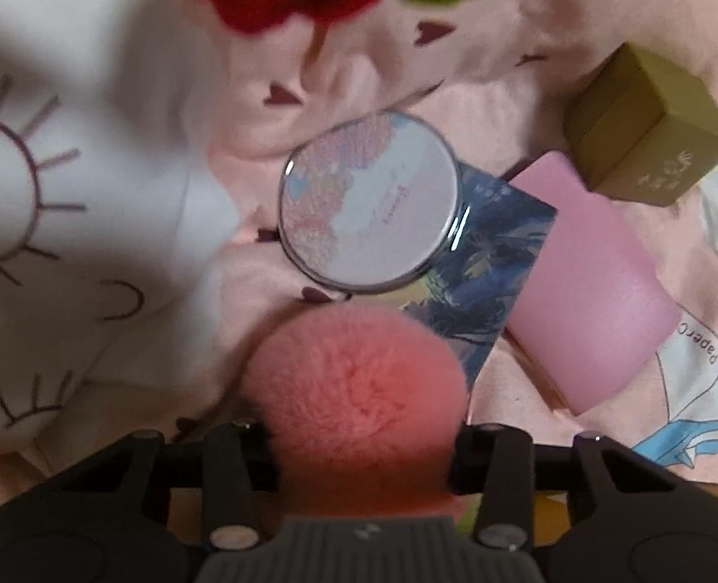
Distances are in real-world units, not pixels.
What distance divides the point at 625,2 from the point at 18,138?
0.202 metres

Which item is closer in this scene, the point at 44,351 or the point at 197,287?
the point at 44,351

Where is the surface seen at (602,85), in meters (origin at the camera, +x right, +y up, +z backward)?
(0.108, 0.093, -0.169)

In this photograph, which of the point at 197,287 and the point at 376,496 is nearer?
the point at 376,496

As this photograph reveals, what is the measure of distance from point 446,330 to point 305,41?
11.6cm

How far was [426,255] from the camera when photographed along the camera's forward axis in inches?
6.30

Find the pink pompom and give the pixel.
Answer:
[355,386]

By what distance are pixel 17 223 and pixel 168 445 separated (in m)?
0.061

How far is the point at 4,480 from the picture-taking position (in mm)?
110

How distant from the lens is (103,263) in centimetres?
10.7

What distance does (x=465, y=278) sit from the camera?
0.550 ft

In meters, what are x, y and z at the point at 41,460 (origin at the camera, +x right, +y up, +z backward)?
(-0.113, -0.059, -0.126)

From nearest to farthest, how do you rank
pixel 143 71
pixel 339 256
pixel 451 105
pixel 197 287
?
pixel 143 71 → pixel 197 287 → pixel 339 256 → pixel 451 105

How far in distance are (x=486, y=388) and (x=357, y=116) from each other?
0.124 m

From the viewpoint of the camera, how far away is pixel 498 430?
0.101 meters

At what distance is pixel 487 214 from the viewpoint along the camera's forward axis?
169mm

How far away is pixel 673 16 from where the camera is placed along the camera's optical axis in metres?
0.133

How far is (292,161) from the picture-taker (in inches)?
6.84
